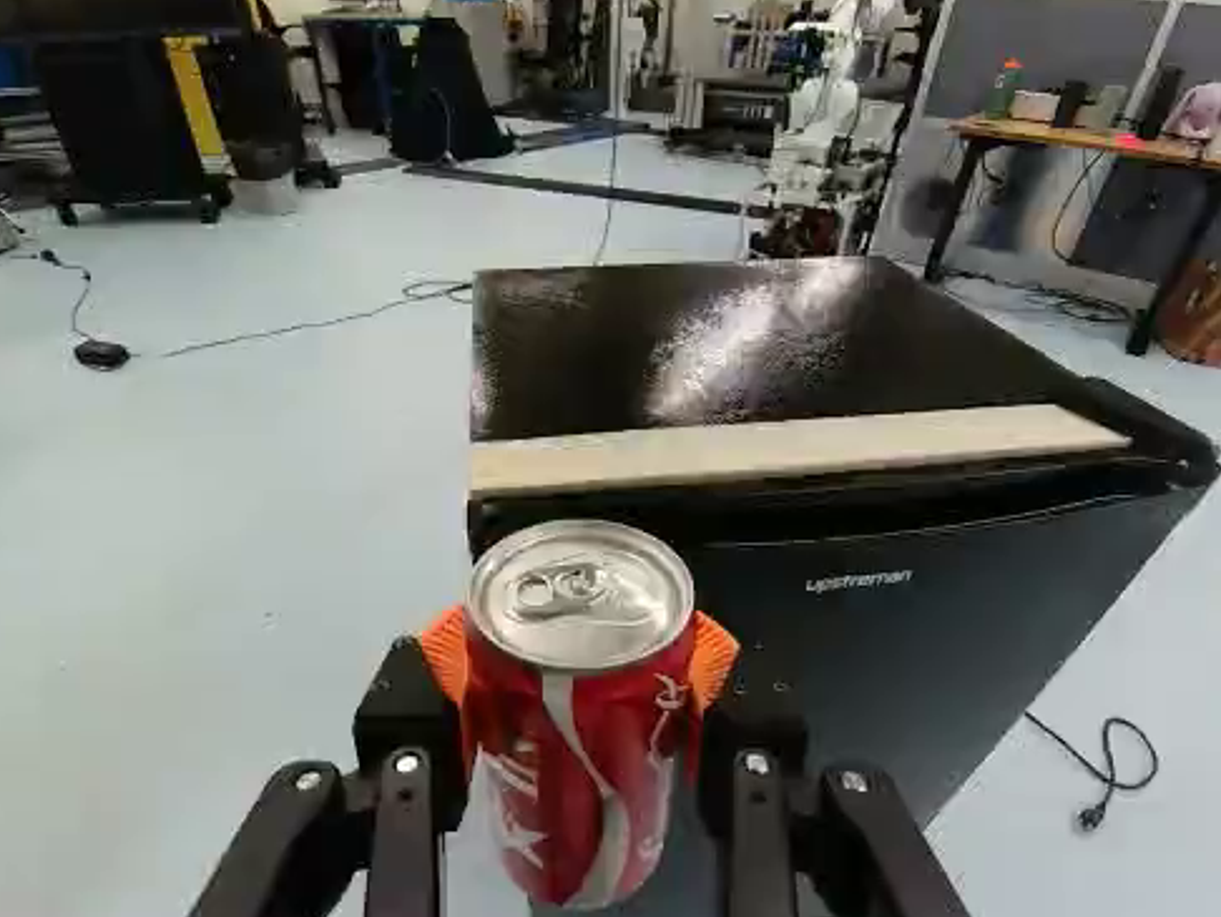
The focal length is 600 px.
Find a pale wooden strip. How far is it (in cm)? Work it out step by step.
Pixel: (991, 433)
Opposite edges: (474, 468), (1104, 429)
Size in pixels = √((1104 - 474)² + (468 - 429)²) = 631 px
Physical size ≈ 42.0 cm
Distance from the camera = focal length × physical size / size in pixels = 600 × 42.0 / 631 = 39.9 cm
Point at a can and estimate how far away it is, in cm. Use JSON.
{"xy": [571, 785], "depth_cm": 14.8}
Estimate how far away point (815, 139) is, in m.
2.517
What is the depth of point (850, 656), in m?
0.436
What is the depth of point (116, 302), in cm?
265.7
